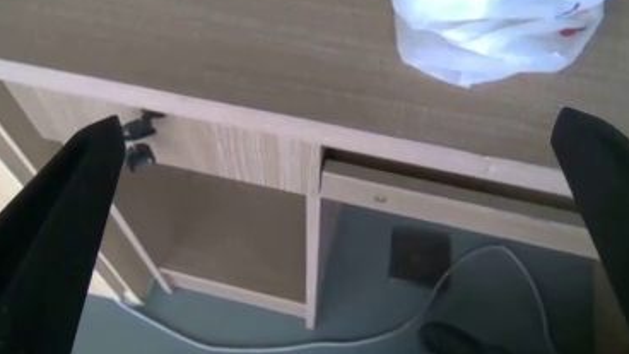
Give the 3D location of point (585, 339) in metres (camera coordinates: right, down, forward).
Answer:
(0.459, 0.276, 0.988)

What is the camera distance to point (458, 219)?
490mm

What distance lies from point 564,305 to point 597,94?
0.721 m

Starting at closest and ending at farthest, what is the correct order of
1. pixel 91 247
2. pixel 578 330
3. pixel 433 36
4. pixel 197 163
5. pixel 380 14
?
pixel 91 247, pixel 433 36, pixel 380 14, pixel 197 163, pixel 578 330

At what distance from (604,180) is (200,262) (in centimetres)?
84.9

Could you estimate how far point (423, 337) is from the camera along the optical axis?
3.188ft

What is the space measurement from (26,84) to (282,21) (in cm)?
20.2

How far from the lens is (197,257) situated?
91.9cm

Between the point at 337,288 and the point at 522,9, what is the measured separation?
0.735 meters

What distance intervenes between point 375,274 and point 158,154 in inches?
24.74

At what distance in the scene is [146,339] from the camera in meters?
0.963

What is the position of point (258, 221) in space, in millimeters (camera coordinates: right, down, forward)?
(-96, 76, 955)

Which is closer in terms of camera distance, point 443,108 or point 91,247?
point 91,247

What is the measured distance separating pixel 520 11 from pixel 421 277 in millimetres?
736

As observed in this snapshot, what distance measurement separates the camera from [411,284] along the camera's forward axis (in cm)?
102.7

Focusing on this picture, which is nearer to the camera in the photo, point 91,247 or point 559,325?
point 91,247

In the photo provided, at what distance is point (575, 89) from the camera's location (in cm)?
40.0

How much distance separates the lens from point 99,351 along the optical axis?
95.0cm

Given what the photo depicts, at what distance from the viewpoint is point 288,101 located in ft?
1.265

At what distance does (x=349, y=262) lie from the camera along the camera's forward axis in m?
1.044

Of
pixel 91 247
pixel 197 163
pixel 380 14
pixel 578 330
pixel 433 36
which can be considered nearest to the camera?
pixel 91 247

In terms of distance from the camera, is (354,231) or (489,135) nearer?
(489,135)

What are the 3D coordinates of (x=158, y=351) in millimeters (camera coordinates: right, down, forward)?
(-268, 298, 954)
